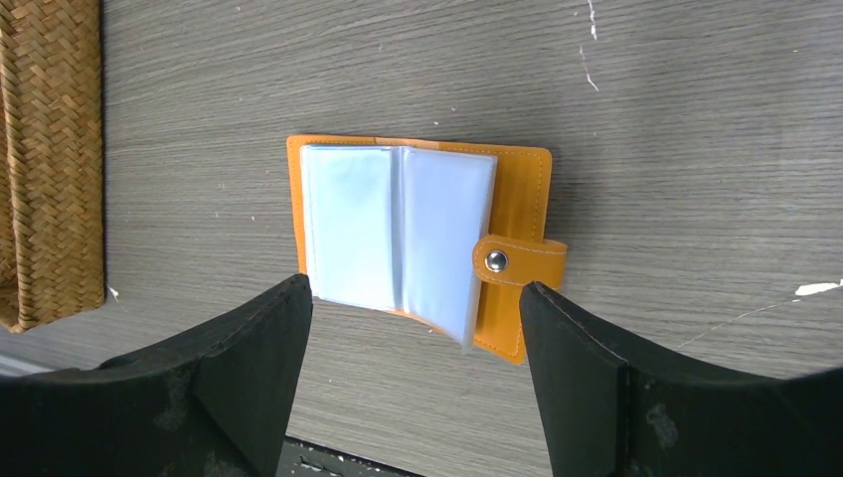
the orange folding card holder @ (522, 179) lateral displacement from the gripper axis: Right 47 millimeters.
